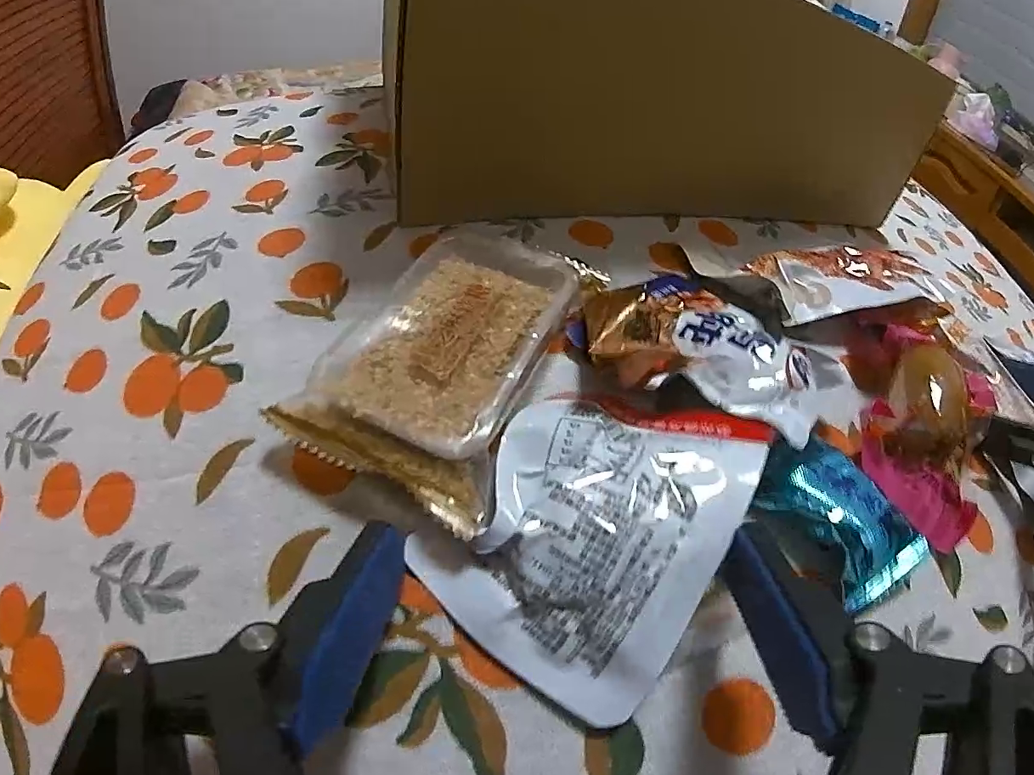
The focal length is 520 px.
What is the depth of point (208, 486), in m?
0.117
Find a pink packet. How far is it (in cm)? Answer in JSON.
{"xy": [923, 442], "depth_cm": 14.8}
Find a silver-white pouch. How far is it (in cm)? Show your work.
Location: (608, 535)
Opposite edges: (494, 481), (702, 595)
Span in the image = √((702 − 494)² + (595 − 481)²) = 237 px
Actual span ≈ 5.5 cm
Distance = focal length × actual span ÷ span in the image = 520 × 5.5 ÷ 237 = 12.1 cm
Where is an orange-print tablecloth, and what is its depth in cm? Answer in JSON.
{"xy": [149, 425], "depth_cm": 12.3}
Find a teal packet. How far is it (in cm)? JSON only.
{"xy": [838, 518], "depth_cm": 13.0}
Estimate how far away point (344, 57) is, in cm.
155.7
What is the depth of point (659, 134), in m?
0.200
